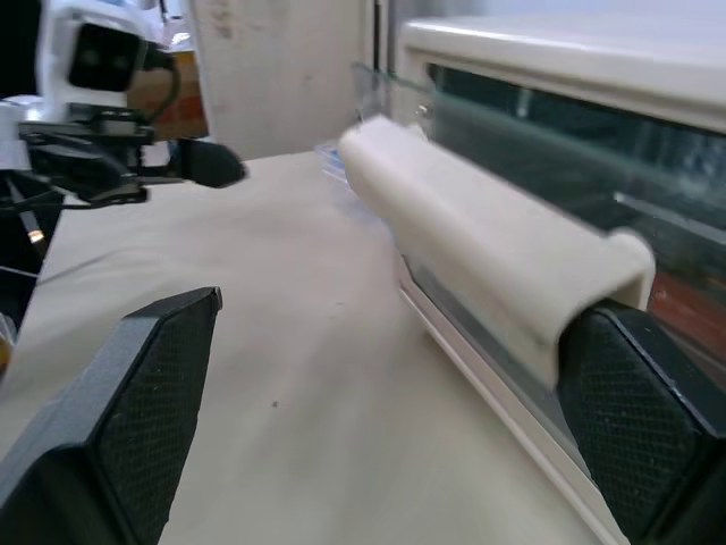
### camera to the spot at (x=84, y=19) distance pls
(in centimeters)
The spot at (x=84, y=19) sits about 22 cm away.

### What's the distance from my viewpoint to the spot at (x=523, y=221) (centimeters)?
Somewhere near 10 cm.

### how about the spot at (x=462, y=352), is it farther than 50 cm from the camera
no

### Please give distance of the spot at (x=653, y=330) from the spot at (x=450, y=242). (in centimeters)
Best guess: 5 cm.

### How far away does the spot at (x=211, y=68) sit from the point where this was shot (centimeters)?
79 cm.

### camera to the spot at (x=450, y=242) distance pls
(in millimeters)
I'd say 113 mm.

